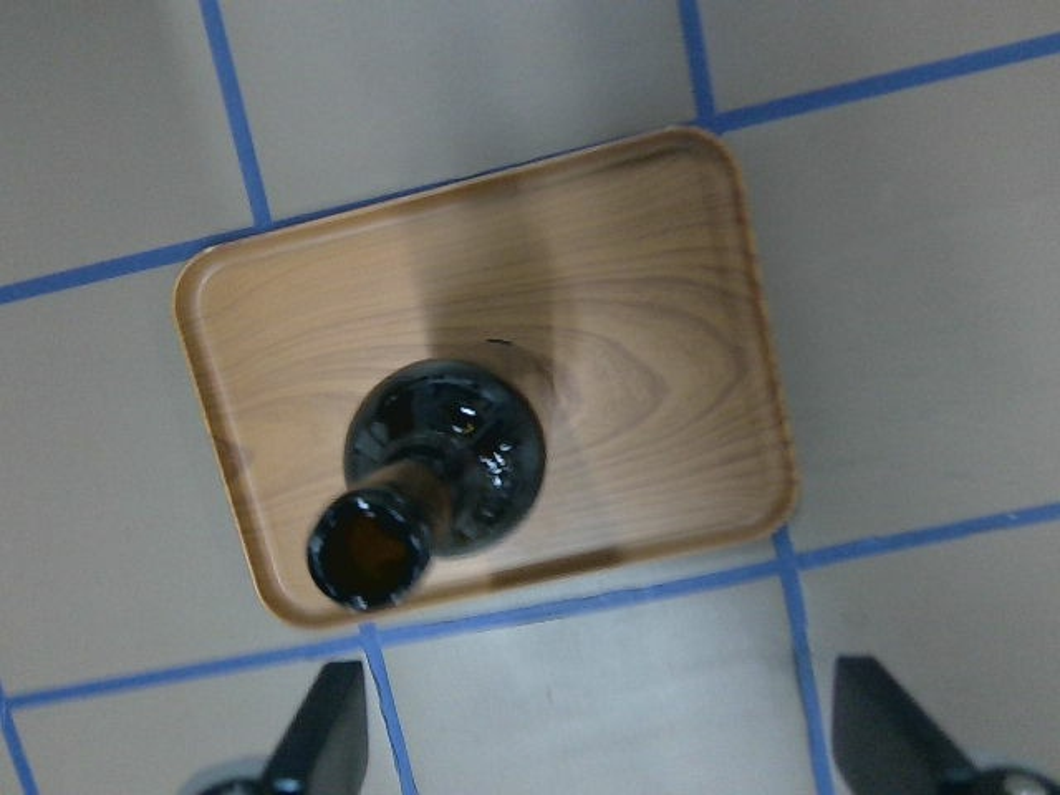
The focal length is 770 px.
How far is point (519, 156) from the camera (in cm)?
40.3
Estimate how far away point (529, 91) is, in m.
0.398
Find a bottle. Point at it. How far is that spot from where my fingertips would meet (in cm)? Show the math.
Where the fingertips would meet: pixel (593, 675), depth: about 16.0 cm
Bottle: pixel (443, 462), depth: about 22.7 cm
Ahead = object depth - fingertip depth = 22.7 - 16.0 = 6.7 cm
Right of the fingertips: about -4.0 cm
Down from the fingertips: about -3.9 cm
Total distance = sqrt(ahead^2 + right^2 + down^2) = sqrt(6.7^2 + (-4.0)^2 + (-3.9)^2) = 8.7 cm
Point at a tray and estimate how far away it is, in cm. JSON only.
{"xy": [605, 257], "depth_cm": 40.5}
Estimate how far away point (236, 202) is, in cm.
41.5
